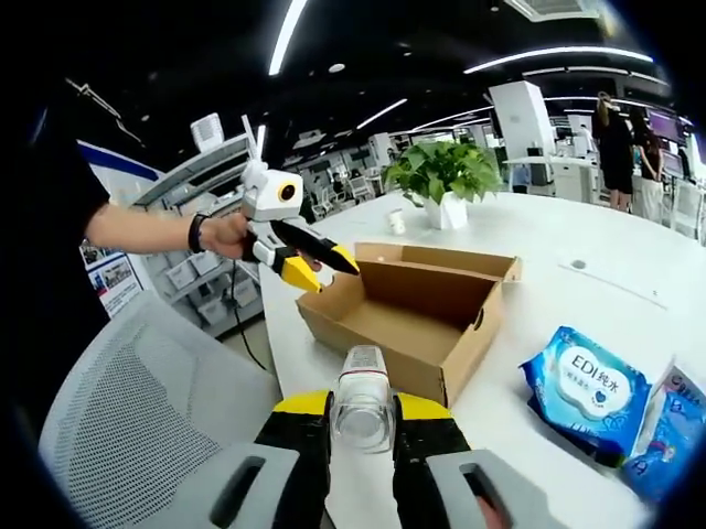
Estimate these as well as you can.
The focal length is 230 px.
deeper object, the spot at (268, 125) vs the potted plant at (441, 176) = The spot at (268, 125).
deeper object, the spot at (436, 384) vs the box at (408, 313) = The box at (408, 313).
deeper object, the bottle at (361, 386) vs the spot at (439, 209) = The spot at (439, 209).
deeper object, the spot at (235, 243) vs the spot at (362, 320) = The spot at (362, 320).
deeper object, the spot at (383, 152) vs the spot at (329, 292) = The spot at (383, 152).
